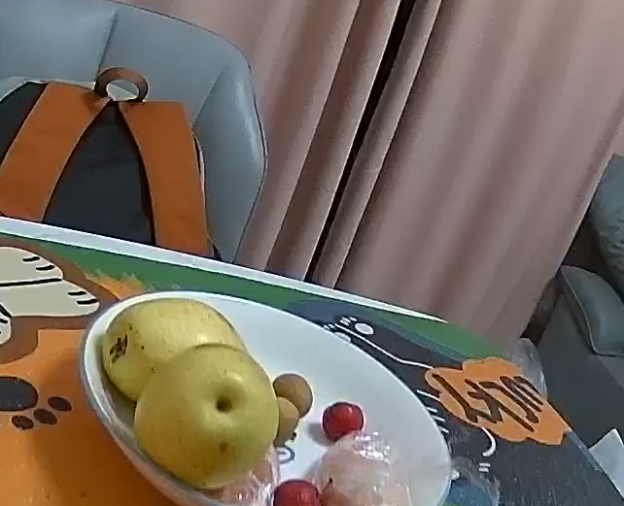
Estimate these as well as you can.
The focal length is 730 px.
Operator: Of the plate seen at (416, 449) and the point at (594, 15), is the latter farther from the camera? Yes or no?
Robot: yes
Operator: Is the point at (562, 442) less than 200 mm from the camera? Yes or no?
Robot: no
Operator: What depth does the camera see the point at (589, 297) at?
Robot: Maybe 211.8 cm.
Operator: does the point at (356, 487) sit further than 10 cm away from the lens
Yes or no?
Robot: yes
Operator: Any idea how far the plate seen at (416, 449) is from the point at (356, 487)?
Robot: About 8.3 cm.
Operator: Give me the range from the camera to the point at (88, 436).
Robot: 34.3 cm or so.
